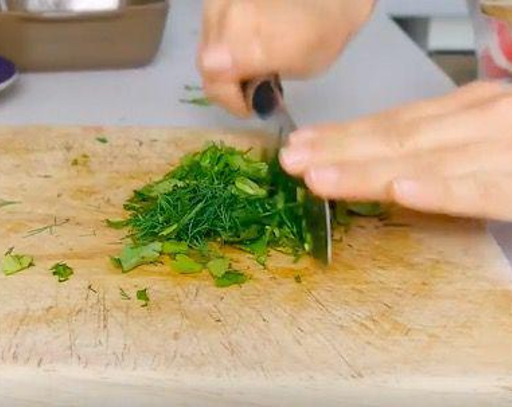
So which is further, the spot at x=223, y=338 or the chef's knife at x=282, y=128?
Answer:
chef's knife at x=282, y=128
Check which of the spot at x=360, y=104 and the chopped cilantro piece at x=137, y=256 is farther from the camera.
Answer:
spot at x=360, y=104
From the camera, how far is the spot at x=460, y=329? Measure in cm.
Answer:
95.3
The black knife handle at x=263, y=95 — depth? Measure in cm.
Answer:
108.8
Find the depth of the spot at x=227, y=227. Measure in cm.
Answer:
104.0
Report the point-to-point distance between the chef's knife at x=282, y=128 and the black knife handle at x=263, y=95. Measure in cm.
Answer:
2.3
